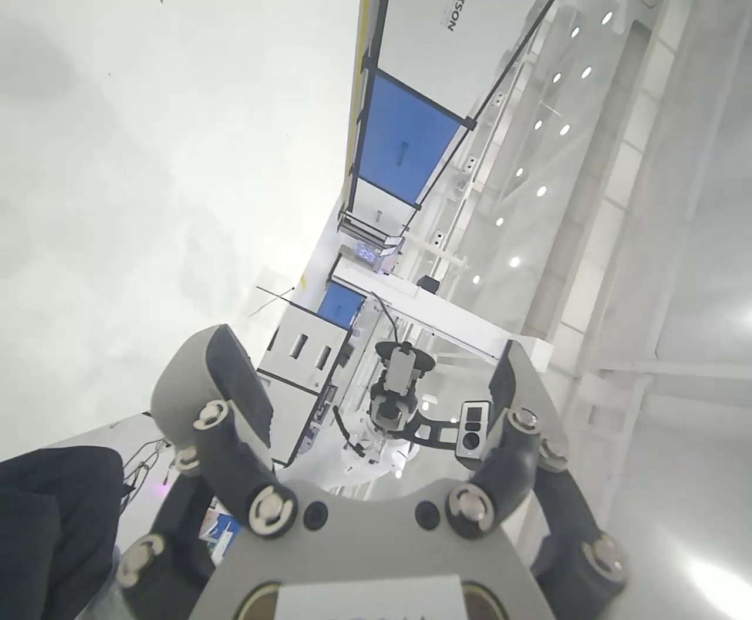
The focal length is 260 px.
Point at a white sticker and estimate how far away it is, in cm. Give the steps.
Pixel: (426, 597)
Edges: (278, 597), (463, 597)
Size in the image = 463 − 278 = 185 px
Real size ≈ 3.3 cm
Distance = focal length × real size ÷ size in the image = 260 × 3.3 ÷ 185 = 4.6 cm
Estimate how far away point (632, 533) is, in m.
2.427
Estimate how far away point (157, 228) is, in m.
0.199
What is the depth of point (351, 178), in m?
3.461
